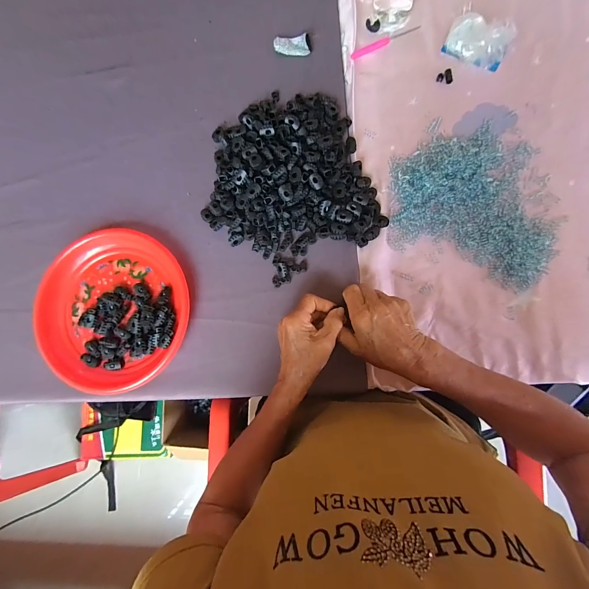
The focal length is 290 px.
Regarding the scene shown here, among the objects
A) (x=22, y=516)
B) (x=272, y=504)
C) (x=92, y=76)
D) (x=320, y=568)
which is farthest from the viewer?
(x=22, y=516)

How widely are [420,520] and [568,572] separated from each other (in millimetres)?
79

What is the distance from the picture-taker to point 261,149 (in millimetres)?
402

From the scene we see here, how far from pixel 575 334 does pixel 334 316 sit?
31.6cm

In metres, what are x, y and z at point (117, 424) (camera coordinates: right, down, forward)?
(-0.506, 0.372, 0.833)

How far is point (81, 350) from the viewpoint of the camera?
431 mm

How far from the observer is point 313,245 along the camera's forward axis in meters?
0.42

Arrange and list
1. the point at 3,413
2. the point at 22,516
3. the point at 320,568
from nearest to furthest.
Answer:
the point at 320,568 → the point at 22,516 → the point at 3,413

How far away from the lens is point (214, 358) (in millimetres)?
410

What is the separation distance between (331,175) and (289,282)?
0.523 ft

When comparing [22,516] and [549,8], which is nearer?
[549,8]

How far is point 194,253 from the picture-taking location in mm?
433

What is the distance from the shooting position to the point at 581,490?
10.62 inches

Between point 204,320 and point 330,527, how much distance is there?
29.0cm

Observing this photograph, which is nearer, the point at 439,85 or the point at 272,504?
the point at 272,504

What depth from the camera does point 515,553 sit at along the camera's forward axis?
0.575ft

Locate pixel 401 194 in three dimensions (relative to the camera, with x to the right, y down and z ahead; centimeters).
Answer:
(14.9, -13.9, 40.6)

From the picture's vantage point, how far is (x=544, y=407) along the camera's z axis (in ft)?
0.99

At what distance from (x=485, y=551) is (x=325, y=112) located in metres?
0.49

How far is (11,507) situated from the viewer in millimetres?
861

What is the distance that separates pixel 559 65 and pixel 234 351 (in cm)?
61.3

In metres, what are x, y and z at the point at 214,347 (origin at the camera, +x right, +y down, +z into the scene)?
(-0.112, 0.074, 0.410)

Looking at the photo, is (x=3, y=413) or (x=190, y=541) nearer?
(x=190, y=541)
